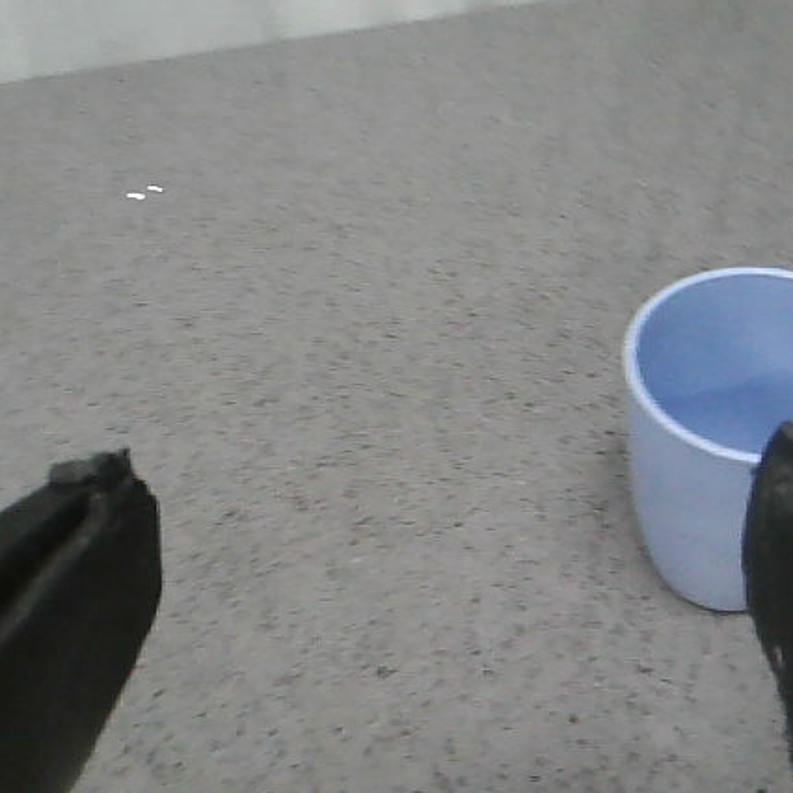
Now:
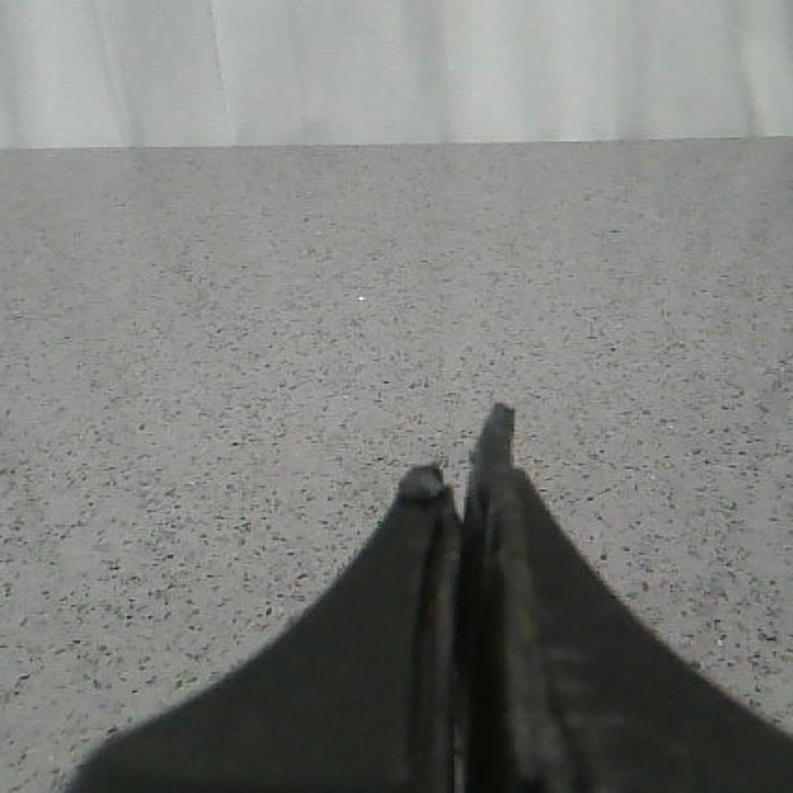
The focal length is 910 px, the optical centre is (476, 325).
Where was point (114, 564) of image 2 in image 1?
out of view
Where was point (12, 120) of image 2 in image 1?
out of view
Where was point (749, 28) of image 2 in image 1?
out of view
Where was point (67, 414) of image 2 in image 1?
out of view
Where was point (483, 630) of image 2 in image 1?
on the gripper
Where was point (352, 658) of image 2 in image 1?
on the gripper
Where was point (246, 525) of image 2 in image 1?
hidden
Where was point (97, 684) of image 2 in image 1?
out of view
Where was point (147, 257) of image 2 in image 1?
out of view
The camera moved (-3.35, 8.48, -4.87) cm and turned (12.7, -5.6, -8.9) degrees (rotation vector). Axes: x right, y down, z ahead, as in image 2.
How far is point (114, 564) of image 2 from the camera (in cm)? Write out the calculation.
In image 1: out of view, so can't triangulate
Estimated depth ≈ 35.4 cm
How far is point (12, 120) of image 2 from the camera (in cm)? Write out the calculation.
In image 1: out of view, so can't triangulate
Estimated depth ≈ 78.1 cm
